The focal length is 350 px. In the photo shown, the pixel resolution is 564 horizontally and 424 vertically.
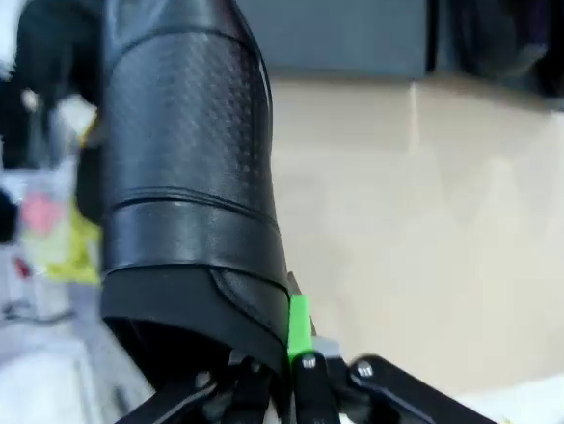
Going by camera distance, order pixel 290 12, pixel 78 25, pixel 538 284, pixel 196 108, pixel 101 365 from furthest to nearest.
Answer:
pixel 101 365
pixel 78 25
pixel 538 284
pixel 290 12
pixel 196 108

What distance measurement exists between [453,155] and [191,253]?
1.225ft

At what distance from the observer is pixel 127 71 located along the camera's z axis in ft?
0.40

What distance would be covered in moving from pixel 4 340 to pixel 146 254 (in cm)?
206.9

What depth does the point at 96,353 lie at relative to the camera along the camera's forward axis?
52.99 inches

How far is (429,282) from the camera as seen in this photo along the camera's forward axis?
1.266 feet

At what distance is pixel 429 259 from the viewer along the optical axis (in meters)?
0.39

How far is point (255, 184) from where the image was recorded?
0.12 meters

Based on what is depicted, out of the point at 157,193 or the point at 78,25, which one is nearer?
the point at 157,193

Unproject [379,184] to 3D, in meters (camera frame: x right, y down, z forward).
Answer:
(0.111, -0.031, 0.390)

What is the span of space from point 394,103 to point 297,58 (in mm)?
133

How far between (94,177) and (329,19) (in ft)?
2.78

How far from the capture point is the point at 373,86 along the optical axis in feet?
1.28

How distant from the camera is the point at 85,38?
0.64 meters

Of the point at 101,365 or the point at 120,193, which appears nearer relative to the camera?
the point at 120,193

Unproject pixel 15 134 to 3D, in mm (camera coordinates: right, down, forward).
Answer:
(-1122, -335, 1154)

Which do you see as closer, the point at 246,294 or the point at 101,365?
the point at 246,294

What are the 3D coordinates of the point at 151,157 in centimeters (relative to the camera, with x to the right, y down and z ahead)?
(-4.4, -1.8, 11.2)

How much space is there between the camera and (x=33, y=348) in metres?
1.36

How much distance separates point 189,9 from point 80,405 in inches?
68.14

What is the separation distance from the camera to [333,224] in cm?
39.3

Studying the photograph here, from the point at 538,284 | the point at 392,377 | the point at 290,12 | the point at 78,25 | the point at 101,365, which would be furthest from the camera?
the point at 101,365

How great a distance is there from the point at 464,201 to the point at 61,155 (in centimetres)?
137.0
